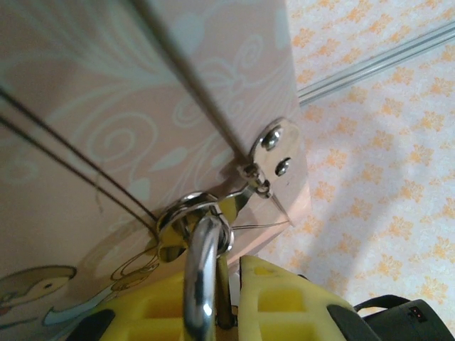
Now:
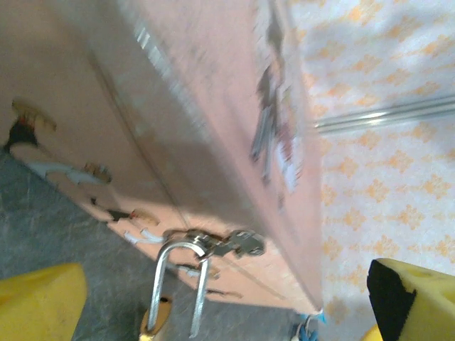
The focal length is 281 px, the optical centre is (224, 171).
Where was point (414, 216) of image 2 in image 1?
[326, 189]
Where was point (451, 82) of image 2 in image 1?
[321, 66]
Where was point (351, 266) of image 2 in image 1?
[288, 252]
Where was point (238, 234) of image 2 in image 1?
moved
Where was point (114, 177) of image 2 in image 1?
moved
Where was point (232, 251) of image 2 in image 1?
moved
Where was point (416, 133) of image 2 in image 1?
[308, 116]
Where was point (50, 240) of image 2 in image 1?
out of view
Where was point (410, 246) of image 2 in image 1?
[331, 216]
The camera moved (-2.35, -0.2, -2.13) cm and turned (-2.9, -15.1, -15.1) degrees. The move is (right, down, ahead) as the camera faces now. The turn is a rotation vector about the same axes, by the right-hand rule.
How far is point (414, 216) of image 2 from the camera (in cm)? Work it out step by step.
In image 1: (326, 189)
Lens distortion: small
Corrected for the turn = (326, 189) rotated by (2.9, 15.1, 15.1) degrees = (411, 217)
Parallax in x = 411 − 414 = -3 px, too small to triangulate
Estimated depth ≈ 64.7 cm
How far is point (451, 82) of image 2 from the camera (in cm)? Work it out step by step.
In image 1: (321, 66)
Lens distortion: small
Corrected for the turn = (321, 66) rotated by (2.9, 15.1, 15.1) degrees = (449, 77)
Parallax in y = 77 − 82 = -5 px, too small to triangulate
Estimated depth ≈ 62.4 cm
